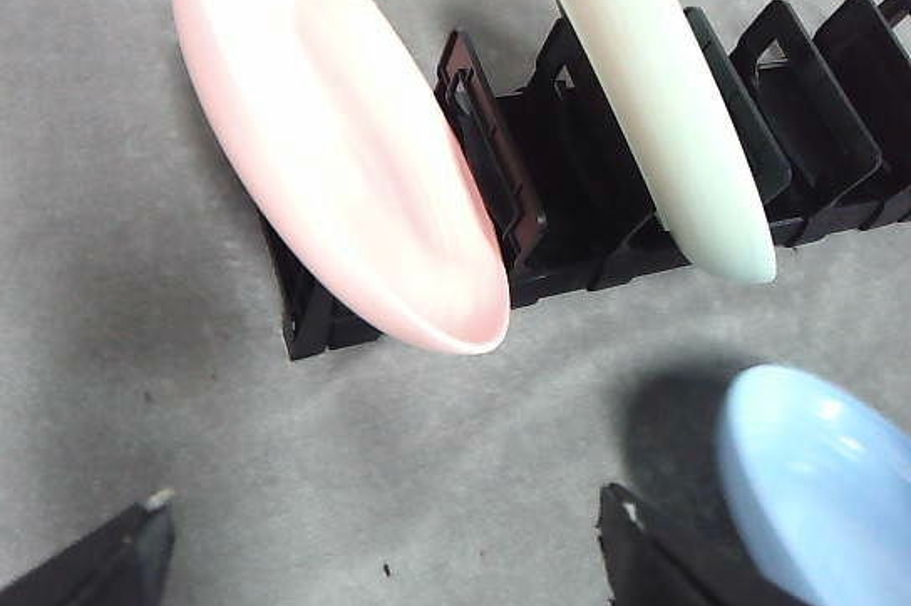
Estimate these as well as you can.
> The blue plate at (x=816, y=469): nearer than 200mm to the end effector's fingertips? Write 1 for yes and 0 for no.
0
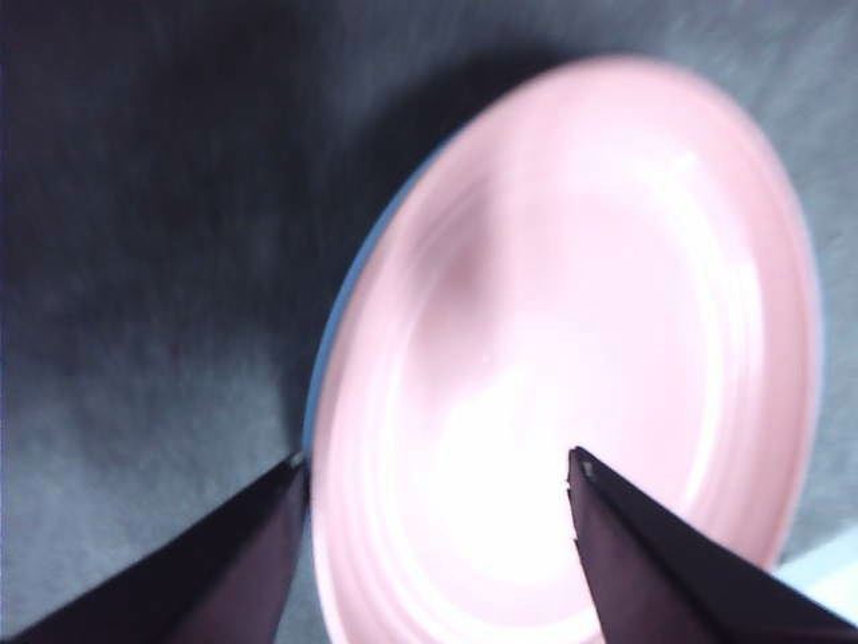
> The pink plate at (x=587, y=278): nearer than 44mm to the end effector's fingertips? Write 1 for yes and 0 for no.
0
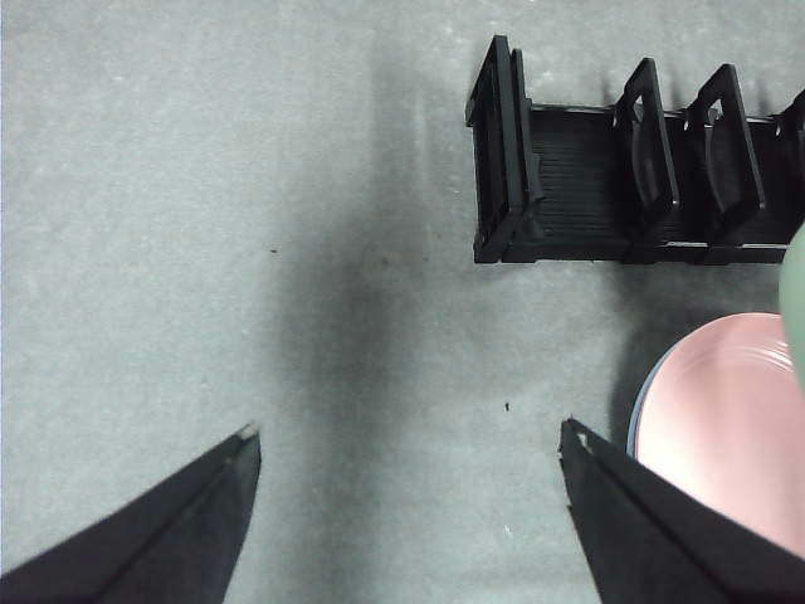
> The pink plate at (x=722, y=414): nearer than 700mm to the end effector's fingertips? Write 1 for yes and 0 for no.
1
